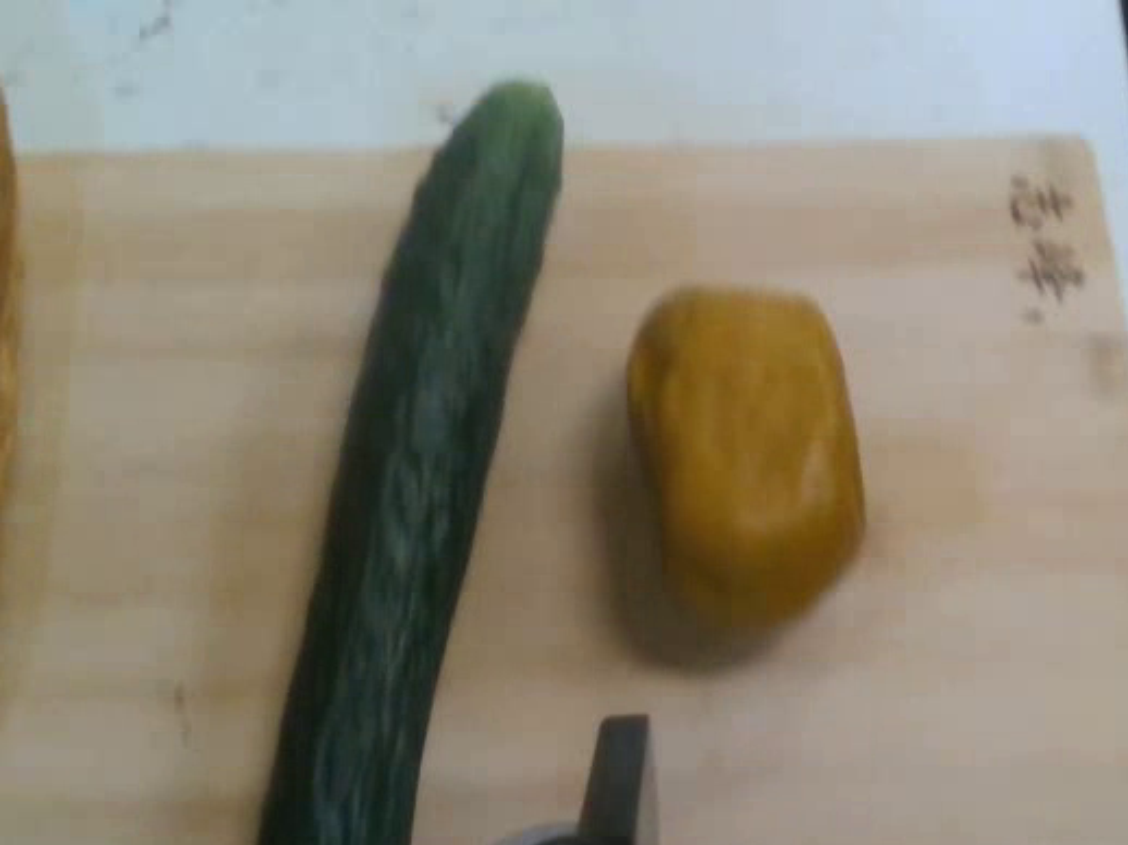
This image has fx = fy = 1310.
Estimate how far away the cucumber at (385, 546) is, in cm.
32.3
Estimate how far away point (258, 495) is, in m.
0.368
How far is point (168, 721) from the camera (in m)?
0.341
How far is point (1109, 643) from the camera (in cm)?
35.6
